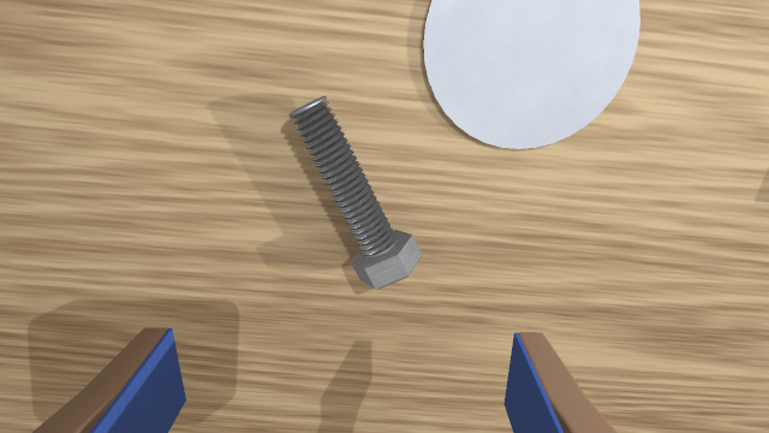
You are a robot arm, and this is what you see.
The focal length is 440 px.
The gripper-frame vertical offset from the gripper line to the bolt @ (356, 200) comes out to 1.1 centimetres up.
In the pointing direction, the distance still to close between the jaws and the bolt @ (356, 200) is 10.3 centimetres.
The side offset from the fingertips to the coaster @ (528, 64) works out to 7.8 centimetres right.
Compared with the fingertips, the surface at (550, 242) sits off to the side by 10.4 centimetres right.
